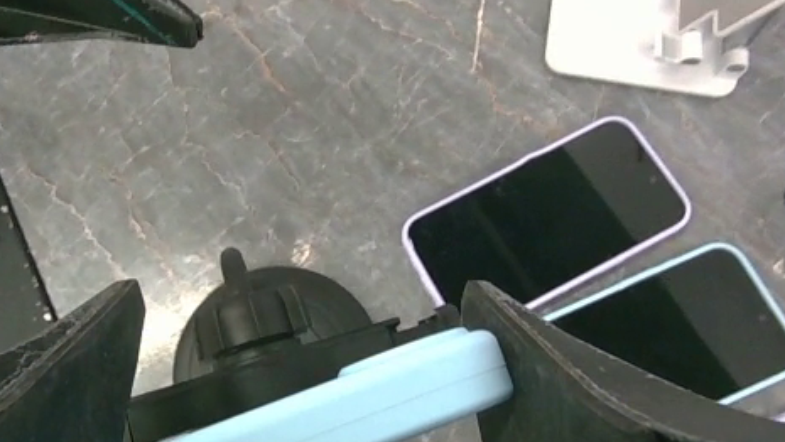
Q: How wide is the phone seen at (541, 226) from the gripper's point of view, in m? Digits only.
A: 0.074
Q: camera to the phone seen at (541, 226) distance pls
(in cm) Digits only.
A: 36.4
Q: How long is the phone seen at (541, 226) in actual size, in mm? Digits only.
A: 151
